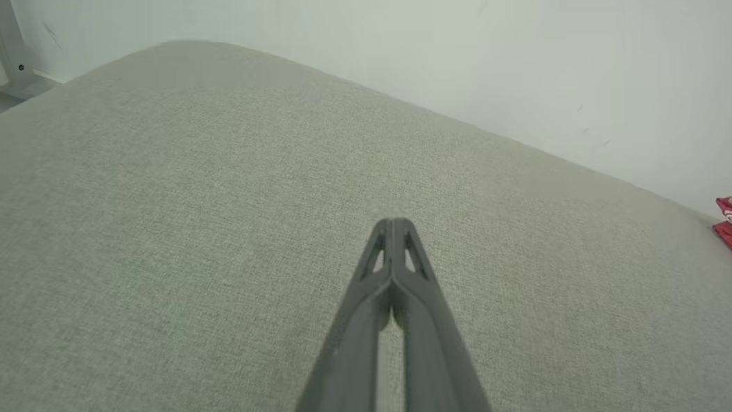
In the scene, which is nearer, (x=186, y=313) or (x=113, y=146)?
(x=186, y=313)

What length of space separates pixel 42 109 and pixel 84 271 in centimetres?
17.4

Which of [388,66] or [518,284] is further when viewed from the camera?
[388,66]

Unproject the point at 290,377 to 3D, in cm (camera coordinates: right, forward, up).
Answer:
(-3.6, 16.4, -8.1)

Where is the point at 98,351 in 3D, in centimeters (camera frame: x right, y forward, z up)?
(-11.9, 15.3, -6.4)

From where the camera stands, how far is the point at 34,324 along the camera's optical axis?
15.4cm

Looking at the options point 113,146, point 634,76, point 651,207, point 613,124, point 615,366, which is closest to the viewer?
point 615,366

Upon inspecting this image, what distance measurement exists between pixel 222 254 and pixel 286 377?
0.076 metres

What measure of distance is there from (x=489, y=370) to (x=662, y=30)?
0.589 metres

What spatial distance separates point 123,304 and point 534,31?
1.936 feet

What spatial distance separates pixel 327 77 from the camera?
416mm

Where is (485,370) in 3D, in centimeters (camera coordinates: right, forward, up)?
(6.6, 18.4, -9.0)

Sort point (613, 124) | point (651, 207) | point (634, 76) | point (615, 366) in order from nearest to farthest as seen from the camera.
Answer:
point (615, 366), point (651, 207), point (634, 76), point (613, 124)

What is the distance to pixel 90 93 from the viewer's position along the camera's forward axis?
0.285 m

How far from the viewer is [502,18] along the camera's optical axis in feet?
1.602

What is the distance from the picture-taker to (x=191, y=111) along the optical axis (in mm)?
285

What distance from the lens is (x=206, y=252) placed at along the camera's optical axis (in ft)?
0.641

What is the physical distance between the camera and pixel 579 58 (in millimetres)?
503

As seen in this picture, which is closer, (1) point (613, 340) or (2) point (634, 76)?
(1) point (613, 340)

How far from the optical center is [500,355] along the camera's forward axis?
19.2cm

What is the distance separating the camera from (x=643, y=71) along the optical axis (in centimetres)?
49.7

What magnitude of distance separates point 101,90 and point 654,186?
85.6cm

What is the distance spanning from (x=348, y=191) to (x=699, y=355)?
11.37 inches
